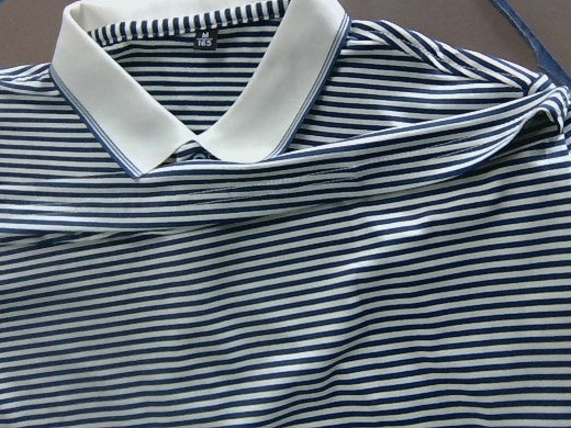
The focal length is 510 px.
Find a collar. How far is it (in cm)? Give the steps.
Position in the image: (133, 126)
Edges: (66, 98), (336, 53)
Size in pixels = sqrt((336 - 66)^2 + (98 - 53)^2) = 274 px
Real size ≈ 16.7 cm
Distance = focal length * real size / size in pixels = 510 * 16.7 / 274 = 31.1 cm
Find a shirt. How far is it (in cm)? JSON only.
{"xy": [270, 209], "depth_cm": 29.0}
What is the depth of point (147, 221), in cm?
29.8
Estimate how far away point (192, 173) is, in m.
0.292
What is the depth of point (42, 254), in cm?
30.9
